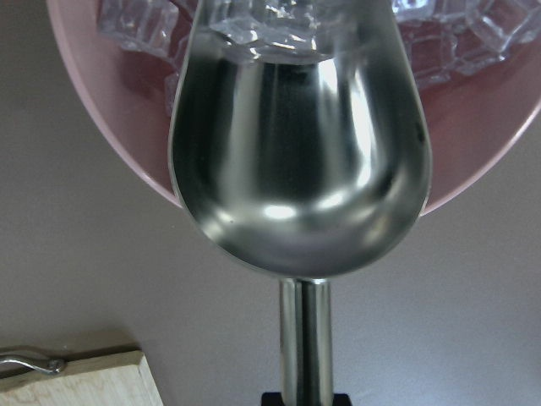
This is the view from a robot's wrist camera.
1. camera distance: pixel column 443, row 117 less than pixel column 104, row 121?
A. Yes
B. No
B
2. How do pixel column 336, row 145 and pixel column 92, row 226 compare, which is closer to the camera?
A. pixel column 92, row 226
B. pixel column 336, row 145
B
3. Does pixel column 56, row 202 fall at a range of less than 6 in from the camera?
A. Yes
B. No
B
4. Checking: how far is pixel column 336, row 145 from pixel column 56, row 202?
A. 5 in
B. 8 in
B
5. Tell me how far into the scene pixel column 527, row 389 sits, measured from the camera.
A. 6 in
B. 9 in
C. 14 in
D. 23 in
C
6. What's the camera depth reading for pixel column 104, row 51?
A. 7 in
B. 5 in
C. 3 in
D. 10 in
A
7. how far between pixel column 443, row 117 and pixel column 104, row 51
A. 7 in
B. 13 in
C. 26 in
A
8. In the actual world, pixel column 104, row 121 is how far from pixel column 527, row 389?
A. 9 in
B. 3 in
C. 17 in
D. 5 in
C
